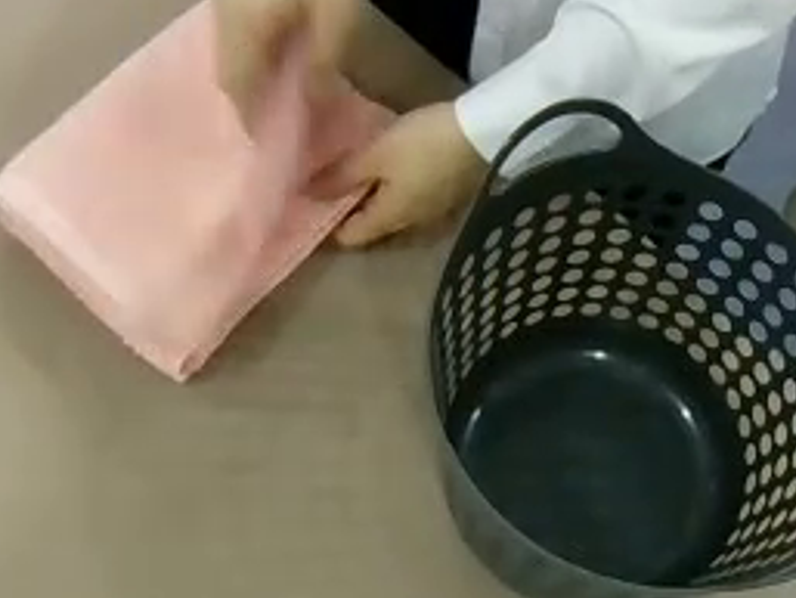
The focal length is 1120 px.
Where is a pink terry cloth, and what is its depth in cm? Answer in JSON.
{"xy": [174, 218], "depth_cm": 68.2}
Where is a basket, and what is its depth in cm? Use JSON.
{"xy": [655, 379], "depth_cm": 77.0}
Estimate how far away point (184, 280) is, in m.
0.671
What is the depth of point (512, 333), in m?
0.728
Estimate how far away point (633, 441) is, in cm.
76.2
